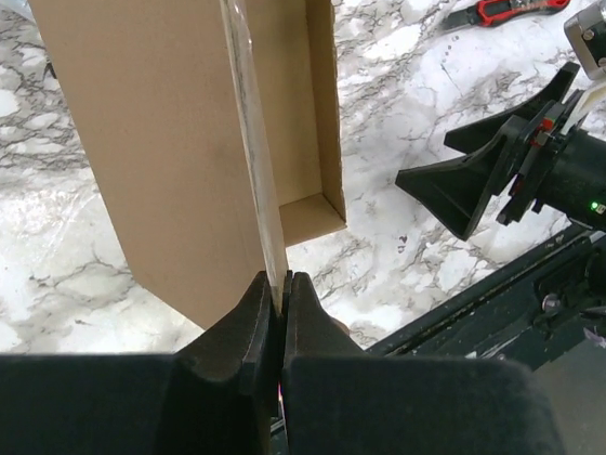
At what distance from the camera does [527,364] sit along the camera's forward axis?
54.3cm

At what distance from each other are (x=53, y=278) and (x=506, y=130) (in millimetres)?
373

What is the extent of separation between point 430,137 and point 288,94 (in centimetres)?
19.7

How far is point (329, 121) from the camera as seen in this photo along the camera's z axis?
0.341 m

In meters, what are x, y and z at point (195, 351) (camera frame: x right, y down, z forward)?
(-0.020, 0.023, 0.078)

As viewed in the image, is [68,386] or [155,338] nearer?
[68,386]

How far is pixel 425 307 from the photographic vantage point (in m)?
0.489

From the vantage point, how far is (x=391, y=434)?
0.030 meters

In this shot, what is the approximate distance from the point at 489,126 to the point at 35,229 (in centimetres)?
40.6

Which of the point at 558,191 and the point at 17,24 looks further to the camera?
the point at 17,24

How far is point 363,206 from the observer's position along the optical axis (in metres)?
0.452

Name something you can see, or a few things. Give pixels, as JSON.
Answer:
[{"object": "box", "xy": [171, 125]}]

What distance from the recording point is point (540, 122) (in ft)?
0.881

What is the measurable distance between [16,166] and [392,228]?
1.175ft

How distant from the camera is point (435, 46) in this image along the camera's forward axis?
46.3 cm

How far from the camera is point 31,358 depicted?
0.034 meters

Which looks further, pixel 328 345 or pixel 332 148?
pixel 332 148

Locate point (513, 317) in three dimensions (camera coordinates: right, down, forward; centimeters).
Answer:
(26.6, 11.4, 53.2)
